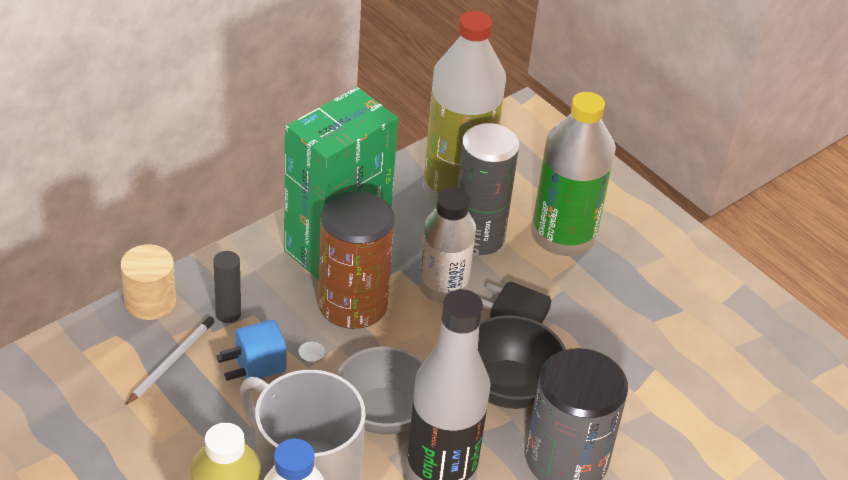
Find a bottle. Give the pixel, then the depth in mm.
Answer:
[447,245], 1410 mm

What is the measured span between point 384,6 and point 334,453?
82.89 inches

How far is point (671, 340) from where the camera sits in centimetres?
145.2

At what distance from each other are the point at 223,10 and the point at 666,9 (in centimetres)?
113.1

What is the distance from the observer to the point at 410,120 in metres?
2.97

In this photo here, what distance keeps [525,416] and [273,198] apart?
0.77 m

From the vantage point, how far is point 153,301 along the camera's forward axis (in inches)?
55.47

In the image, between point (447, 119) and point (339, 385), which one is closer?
point (339, 385)

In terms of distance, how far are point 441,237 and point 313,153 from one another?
14.2cm

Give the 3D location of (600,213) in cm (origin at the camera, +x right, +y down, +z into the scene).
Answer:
(17.3, -2.6, 150.3)

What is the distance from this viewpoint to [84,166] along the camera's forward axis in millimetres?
1778

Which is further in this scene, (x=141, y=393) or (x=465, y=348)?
(x=141, y=393)

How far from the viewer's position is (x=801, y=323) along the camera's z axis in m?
1.48

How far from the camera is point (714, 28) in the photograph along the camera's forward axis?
102.79 inches

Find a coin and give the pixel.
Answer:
(311, 352)

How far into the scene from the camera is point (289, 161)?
1.41 metres

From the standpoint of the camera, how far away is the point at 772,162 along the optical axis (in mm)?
2865

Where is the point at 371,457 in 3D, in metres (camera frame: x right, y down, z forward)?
(-0.046, 0.189, 1.332)

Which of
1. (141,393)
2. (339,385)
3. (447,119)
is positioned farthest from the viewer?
(447,119)
